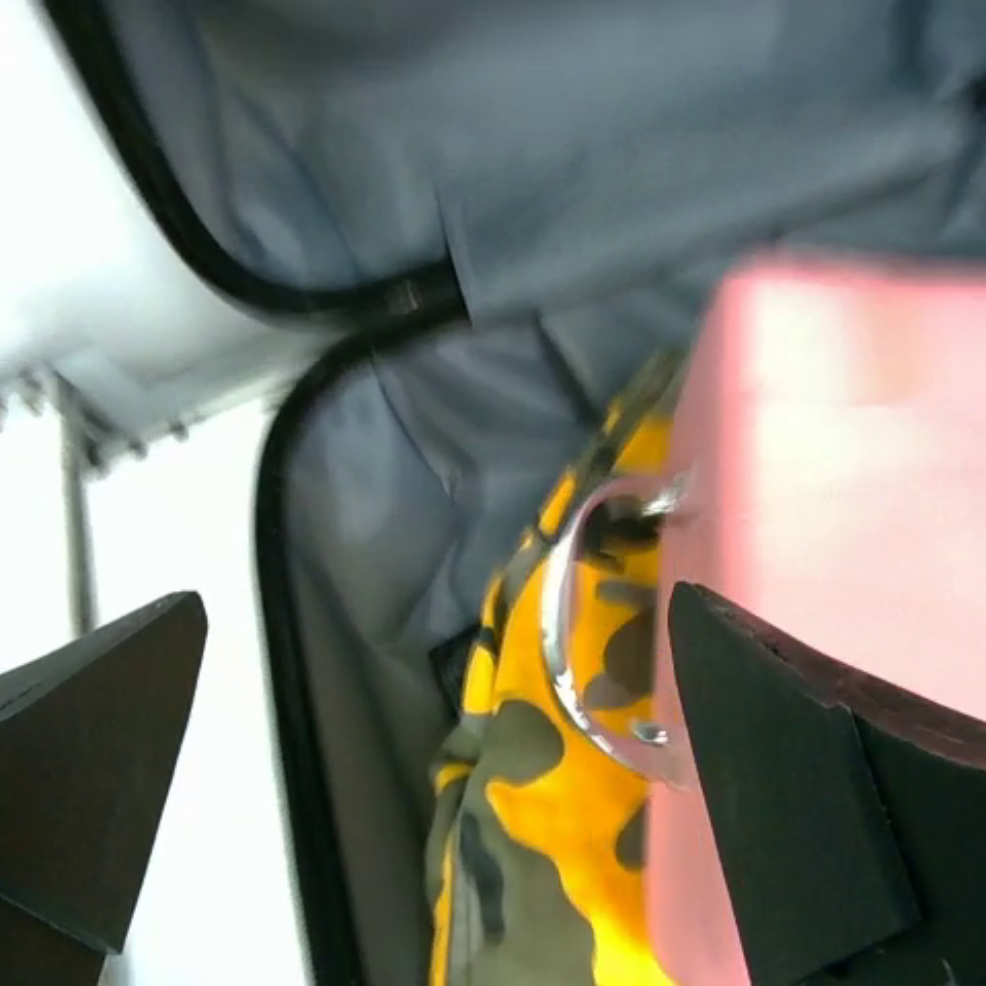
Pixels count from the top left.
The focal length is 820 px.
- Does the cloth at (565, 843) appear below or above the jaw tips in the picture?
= below
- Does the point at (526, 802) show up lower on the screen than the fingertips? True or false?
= true
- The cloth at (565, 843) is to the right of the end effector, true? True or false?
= true
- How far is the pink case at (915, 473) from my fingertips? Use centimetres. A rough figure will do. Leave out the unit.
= 13
